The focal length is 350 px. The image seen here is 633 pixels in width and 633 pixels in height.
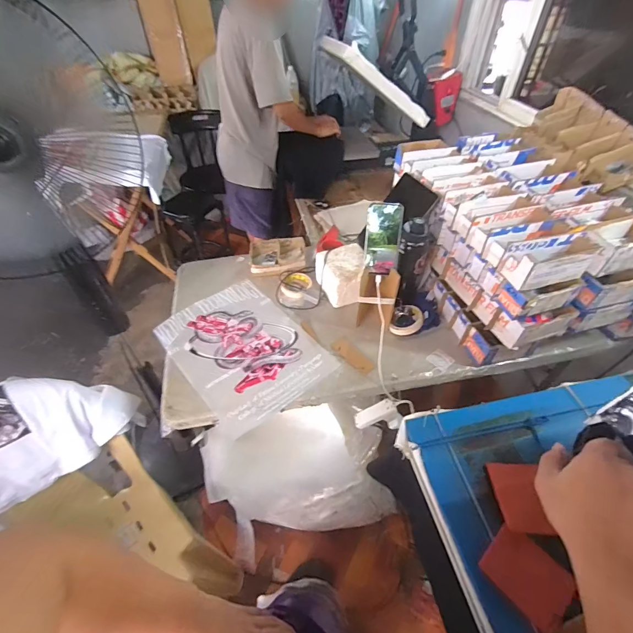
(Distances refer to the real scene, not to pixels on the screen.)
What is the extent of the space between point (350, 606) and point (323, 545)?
0.653ft

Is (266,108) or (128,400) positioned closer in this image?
(128,400)

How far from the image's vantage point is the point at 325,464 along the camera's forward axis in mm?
966

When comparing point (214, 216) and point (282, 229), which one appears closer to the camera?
point (282, 229)

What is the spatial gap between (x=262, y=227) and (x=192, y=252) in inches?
33.61

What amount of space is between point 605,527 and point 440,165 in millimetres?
943

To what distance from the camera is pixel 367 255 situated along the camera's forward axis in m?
0.871

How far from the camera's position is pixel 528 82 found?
1.459m

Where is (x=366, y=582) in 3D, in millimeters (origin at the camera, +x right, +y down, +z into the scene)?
(177, 933, 1223)

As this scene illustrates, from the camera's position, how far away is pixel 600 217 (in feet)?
2.816

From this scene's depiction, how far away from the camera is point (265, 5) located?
1.338 meters

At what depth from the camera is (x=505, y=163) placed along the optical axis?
3.396 ft

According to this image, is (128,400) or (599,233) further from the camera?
(128,400)

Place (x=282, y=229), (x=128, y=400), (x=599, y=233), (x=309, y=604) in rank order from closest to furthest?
(x=309, y=604)
(x=599, y=233)
(x=128, y=400)
(x=282, y=229)

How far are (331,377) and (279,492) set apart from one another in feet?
1.158

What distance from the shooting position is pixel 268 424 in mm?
958

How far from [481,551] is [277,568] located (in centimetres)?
107.7

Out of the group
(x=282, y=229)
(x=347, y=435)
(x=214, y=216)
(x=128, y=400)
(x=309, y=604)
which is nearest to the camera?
(x=309, y=604)

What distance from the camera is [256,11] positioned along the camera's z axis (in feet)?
4.364

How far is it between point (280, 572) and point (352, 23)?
2701 millimetres

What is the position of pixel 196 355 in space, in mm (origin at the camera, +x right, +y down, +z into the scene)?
(-323, 104, 936)

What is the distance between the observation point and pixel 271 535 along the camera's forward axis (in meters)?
1.307

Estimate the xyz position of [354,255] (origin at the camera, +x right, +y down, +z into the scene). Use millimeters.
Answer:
(113, -185, 1048)
